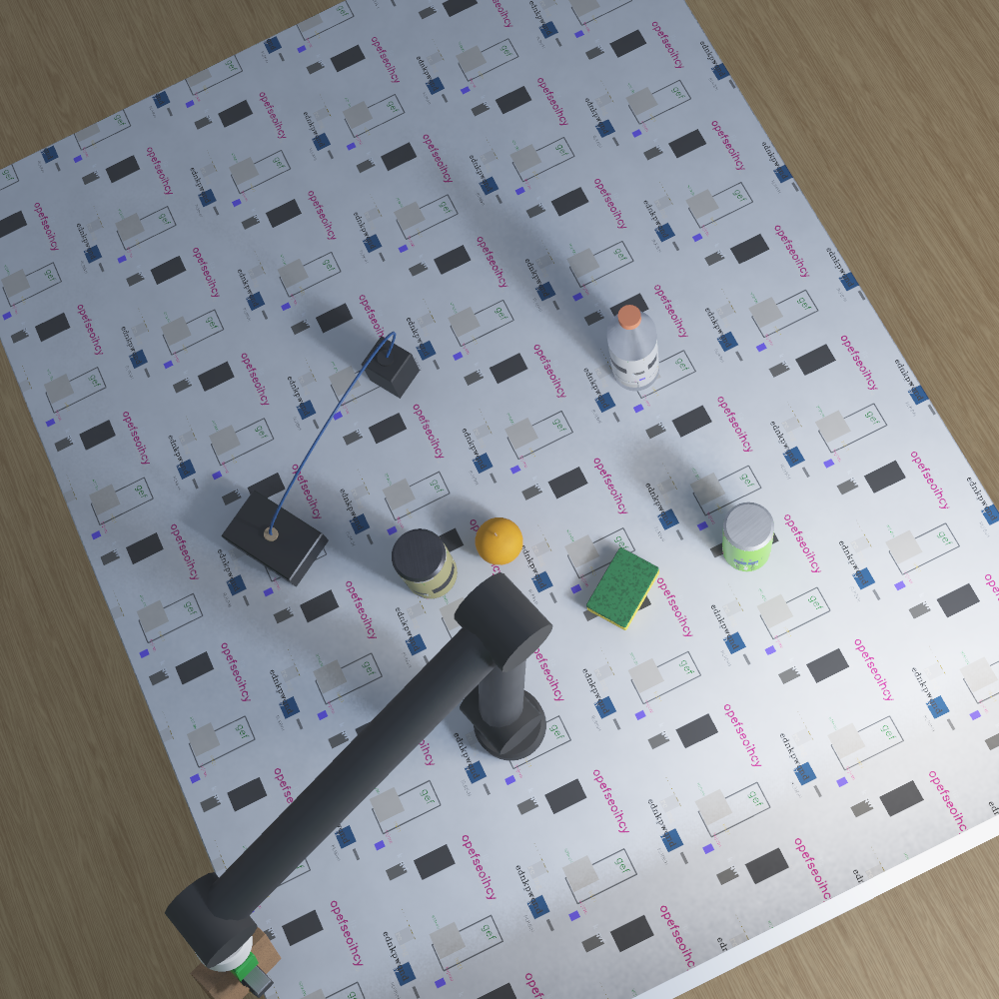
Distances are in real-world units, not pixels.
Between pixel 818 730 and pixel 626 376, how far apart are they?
548 millimetres

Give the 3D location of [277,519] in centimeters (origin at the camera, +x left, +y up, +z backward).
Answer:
(31.3, -2.9, -222.8)

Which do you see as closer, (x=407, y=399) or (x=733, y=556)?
(x=733, y=556)

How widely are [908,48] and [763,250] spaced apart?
1.185m

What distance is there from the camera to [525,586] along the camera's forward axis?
219.7 centimetres

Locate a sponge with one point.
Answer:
(622,588)

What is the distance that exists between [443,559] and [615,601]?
0.244 metres

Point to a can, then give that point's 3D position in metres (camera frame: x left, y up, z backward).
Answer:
(747, 536), at (-0.322, -0.049, -2.052)

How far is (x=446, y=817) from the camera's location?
6.959 feet

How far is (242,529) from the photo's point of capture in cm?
223.0

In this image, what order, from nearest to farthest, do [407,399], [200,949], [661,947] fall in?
[200,949], [661,947], [407,399]

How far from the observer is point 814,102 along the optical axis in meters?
3.226

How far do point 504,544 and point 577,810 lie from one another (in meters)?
0.369

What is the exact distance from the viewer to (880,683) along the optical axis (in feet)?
6.886

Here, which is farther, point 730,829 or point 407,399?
point 407,399

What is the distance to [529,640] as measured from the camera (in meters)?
1.672

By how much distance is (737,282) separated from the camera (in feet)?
7.496

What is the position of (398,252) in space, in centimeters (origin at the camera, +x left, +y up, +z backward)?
(15.2, 37.0, -236.6)

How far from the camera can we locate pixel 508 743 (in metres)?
2.007
